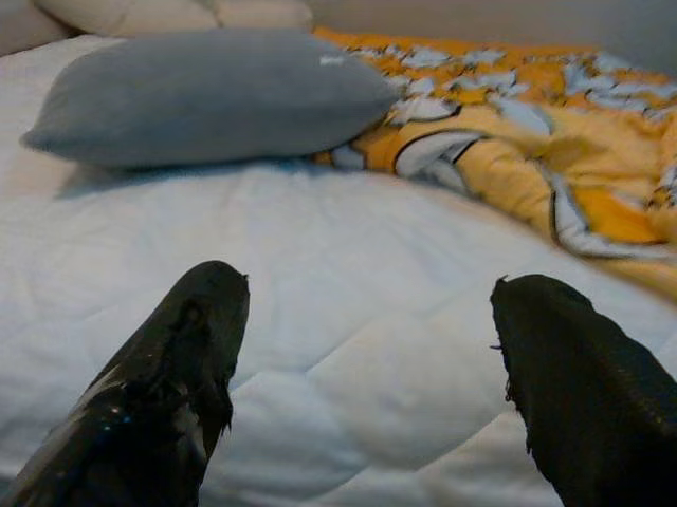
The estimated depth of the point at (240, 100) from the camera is 0.49 m.
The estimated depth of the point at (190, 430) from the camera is 0.07 m.
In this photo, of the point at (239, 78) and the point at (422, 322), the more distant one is the point at (239, 78).
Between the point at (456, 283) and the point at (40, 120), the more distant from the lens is the point at (40, 120).
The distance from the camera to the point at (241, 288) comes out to 0.10 m.
